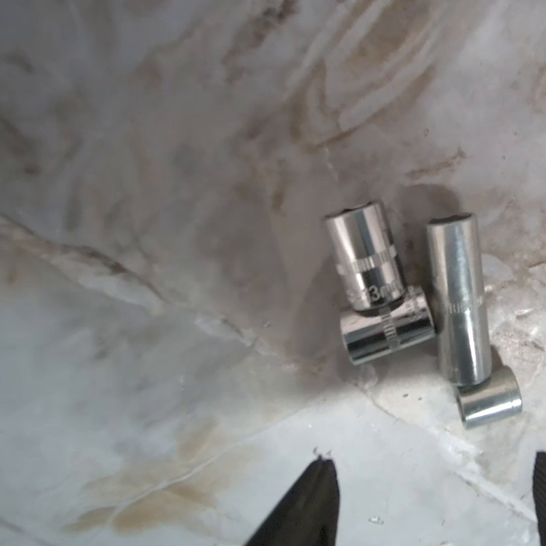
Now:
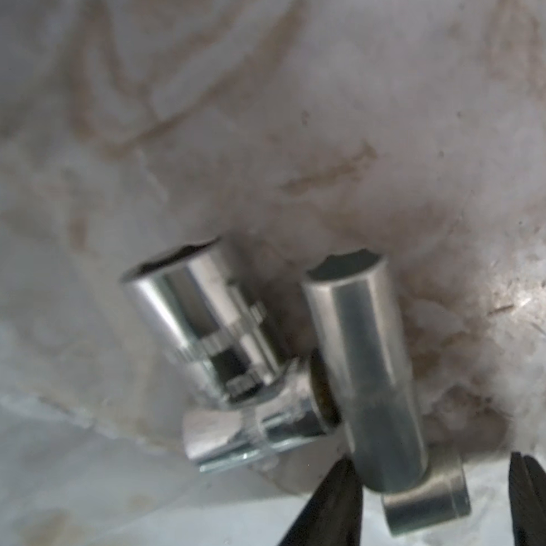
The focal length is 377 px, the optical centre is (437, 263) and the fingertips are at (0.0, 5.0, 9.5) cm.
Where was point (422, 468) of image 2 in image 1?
[487, 373]
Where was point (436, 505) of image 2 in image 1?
[498, 400]
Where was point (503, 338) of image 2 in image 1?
[538, 286]
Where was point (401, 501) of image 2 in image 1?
[472, 398]
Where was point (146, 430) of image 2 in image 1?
[289, 349]
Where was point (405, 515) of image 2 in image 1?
[477, 406]
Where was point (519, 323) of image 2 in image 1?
out of view
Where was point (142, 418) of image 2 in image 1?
[288, 339]
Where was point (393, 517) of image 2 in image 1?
[466, 409]
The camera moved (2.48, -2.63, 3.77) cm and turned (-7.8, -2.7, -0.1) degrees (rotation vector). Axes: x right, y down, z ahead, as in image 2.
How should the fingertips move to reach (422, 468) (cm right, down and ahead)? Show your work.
Same point in image 1: (487, 373)
Lens distortion: small
Corrected for the turn = (487, 373) rotated by (7.8, 2.7, 0.1) degrees = (503, 320)
Parallax in y = 320 - 468 = -148 px
Pixels from centre = 320 - 263 = 57 px
Depth = (focal length · move down - pixels from centre · move ahead) / parallax = (377 · (-2.63) - 57 · 3.77) / (-148) = (-991.51 - 214.89) / (-148) = -1206.4 / (-148) = 8.2 cm
Right of the camera ≈ -0.3 cm
Down from the camera ≈ 4.2 cm
Offset = (right, down, depth) - fingertips = (-0.3, 4.2, 8.2) - (0.0, 5.0, 9.5) = (-0.3, -0.8, -1.3) cm
Between the fingers? maybe
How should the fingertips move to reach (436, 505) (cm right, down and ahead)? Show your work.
Same point in image 1: (498, 400)
Lens distortion: small
Corrected for the turn = (498, 400) rotated by (7.8, 2.7, 0.1) degrees = (513, 345)
Parallax in y = 345 - 505 = -160 px
Pixels from centre = 345 - 263 = 82 px
Depth = (focal length · move down - pixels from centre · move ahead) / parallax = (377 · (-2.63) - 82 · 3.77) / (-160) = (-991.51 - 309.14) / (-160) = -1300.65 / (-160) = 8.1 cm
Right of the camera ≈ 0.0 cm
Down from the camera ≈ 4.9 cm
Offset = (right, down, depth) - fingertips = (0.0, 4.9, 8.1) - (0.0, 5.0, 9.5) = (0.0, -0.1, -1.4) cm
Between the fingers? yes
